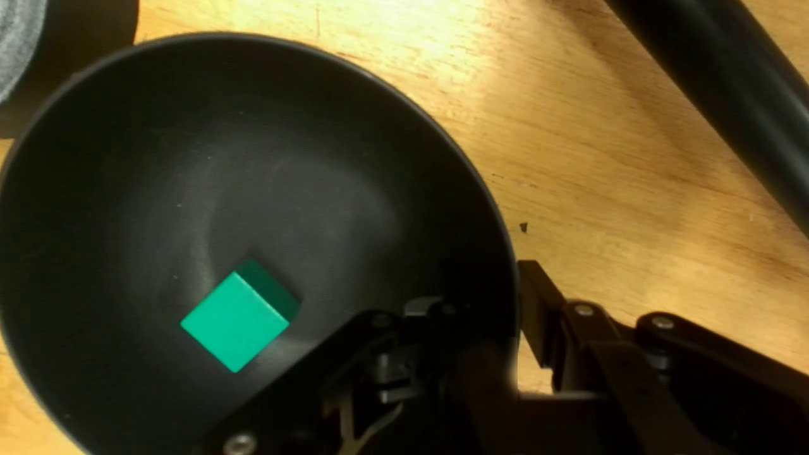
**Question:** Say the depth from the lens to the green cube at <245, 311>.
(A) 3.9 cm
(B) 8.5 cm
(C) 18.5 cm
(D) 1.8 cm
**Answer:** C

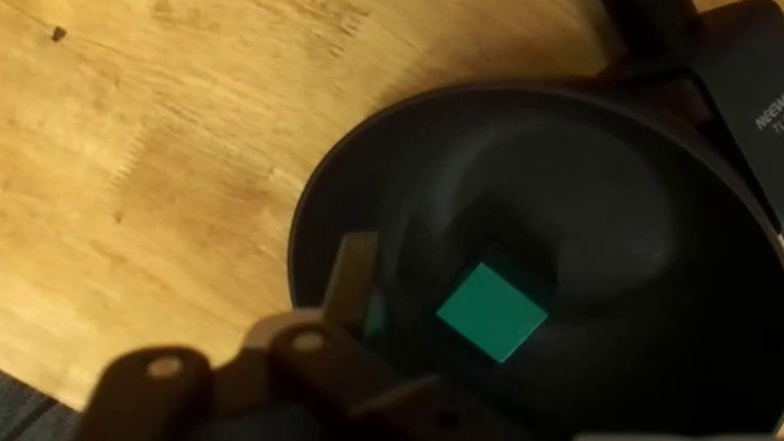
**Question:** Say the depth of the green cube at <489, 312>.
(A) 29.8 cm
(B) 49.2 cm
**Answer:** A

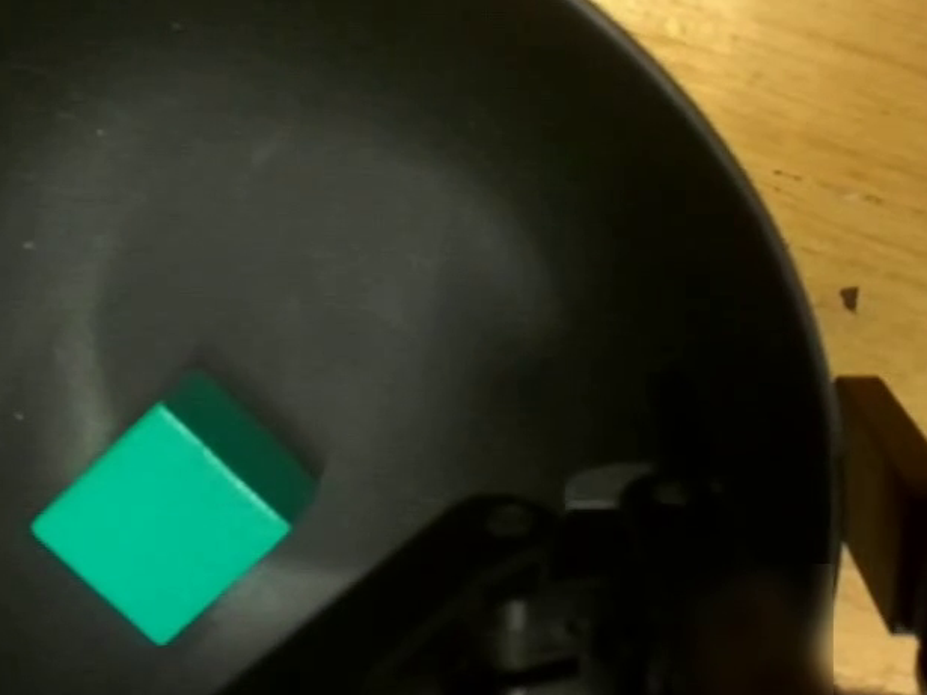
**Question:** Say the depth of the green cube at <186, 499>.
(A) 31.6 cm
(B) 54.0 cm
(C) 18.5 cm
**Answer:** C

